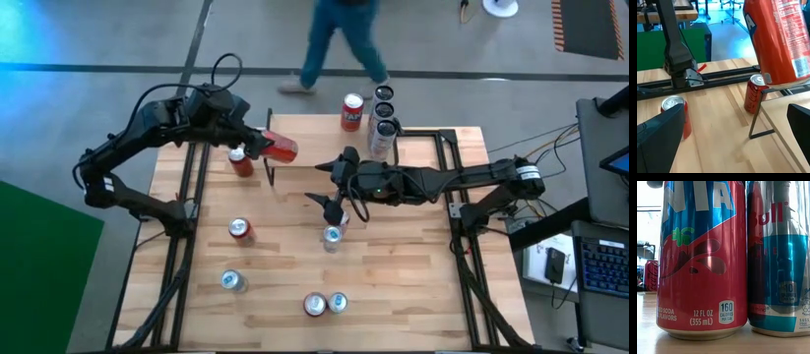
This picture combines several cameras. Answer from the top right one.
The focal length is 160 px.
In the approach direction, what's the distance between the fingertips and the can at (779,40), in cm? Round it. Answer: 8 centimetres
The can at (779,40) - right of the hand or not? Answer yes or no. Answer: Yes
